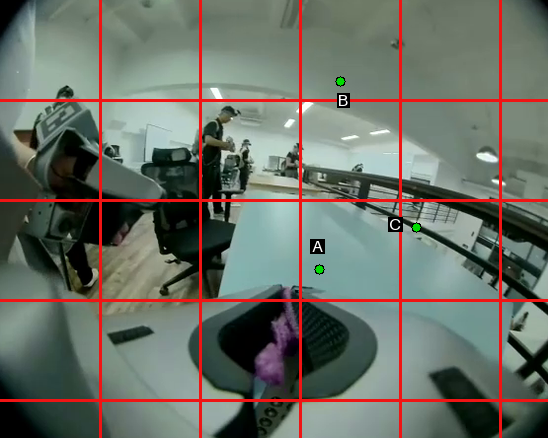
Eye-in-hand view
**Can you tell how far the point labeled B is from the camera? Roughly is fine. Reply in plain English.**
Close to 72 inches.

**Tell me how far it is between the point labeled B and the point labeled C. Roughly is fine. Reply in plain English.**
Looks like 108 inches.

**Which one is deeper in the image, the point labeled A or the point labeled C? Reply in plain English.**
The point labeled C sits farther back.

